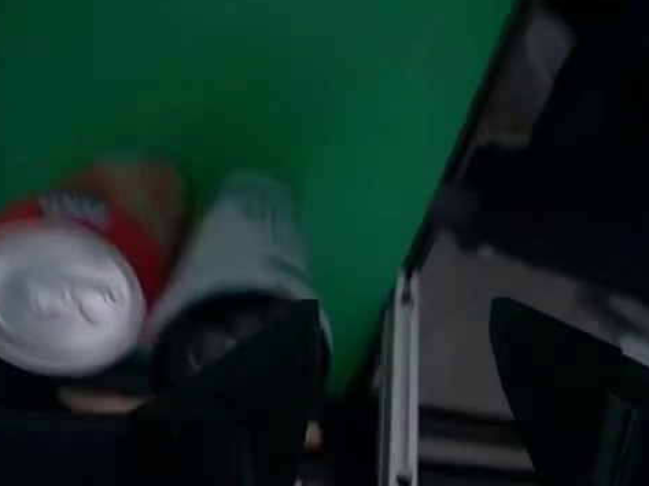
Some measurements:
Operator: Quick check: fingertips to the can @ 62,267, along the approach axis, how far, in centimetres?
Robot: The can @ 62,267 is 3.0 cm ahead.
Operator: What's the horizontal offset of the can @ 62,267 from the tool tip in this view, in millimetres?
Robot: 103 mm left to line up with the can @ 62,267.
